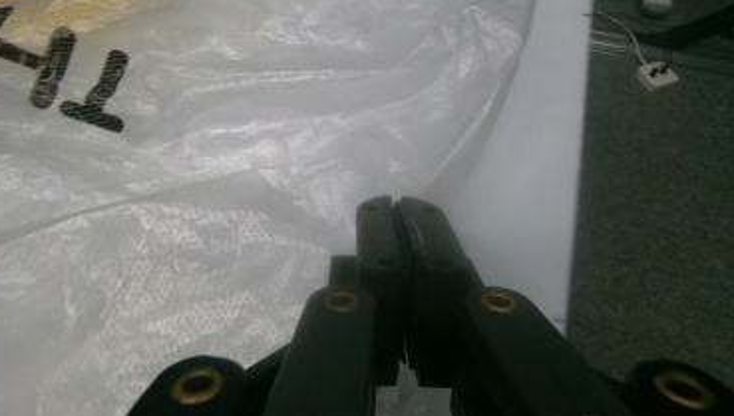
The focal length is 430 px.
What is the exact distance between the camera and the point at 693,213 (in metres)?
0.940

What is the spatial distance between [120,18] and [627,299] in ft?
3.116

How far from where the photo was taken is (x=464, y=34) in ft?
0.516

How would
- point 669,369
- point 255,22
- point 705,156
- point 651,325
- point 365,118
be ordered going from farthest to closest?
point 705,156 → point 651,325 → point 255,22 → point 365,118 → point 669,369

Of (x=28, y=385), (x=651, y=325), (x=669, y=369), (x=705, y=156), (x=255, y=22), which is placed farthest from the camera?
(x=705, y=156)

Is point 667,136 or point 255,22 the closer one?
point 255,22

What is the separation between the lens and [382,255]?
0.270 feet

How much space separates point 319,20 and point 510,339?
135mm

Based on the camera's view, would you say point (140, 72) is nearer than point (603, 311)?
Yes

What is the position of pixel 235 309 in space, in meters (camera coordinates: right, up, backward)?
(-0.030, -0.024, -0.099)

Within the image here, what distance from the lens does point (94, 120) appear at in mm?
131

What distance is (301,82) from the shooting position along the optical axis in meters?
0.143

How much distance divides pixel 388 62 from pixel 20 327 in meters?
0.127

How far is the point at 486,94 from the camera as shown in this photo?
14.3 centimetres

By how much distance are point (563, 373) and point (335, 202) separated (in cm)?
7.5

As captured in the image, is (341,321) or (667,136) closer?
(341,321)

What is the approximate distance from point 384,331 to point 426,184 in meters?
0.058

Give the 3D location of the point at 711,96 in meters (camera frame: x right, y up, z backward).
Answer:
(0.870, 0.281, -1.106)

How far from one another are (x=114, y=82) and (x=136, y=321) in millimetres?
84

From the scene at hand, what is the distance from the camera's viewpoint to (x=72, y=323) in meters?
0.095

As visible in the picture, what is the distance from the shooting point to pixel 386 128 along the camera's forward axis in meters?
0.132

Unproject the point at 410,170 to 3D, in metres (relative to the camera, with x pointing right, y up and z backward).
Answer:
(0.013, 0.011, -0.125)

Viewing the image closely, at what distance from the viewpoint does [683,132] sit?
1050 millimetres
